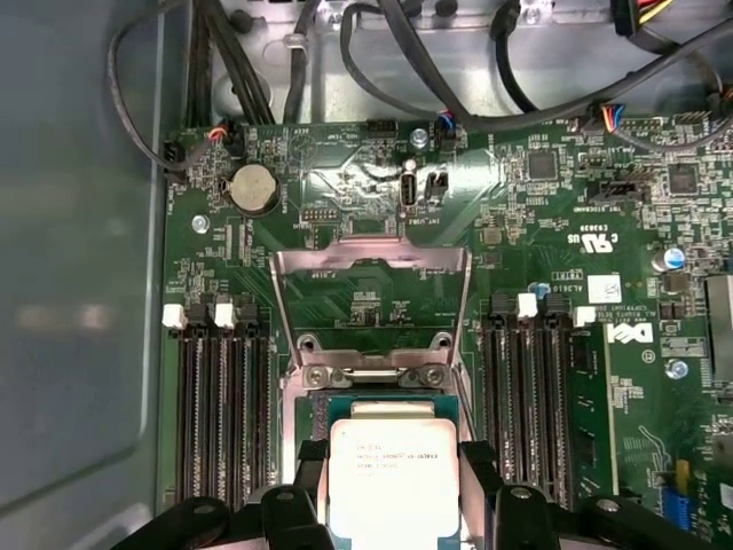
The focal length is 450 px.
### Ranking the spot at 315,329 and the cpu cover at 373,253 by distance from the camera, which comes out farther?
The spot at 315,329

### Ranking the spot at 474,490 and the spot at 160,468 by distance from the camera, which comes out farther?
The spot at 160,468

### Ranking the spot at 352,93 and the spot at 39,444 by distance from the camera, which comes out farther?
The spot at 352,93

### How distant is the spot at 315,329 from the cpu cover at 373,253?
0.063 m

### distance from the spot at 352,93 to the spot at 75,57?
0.112 m

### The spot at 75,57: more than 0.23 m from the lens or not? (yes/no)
No

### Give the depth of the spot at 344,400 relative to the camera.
0.152 m

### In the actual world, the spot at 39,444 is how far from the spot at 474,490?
0.123 m

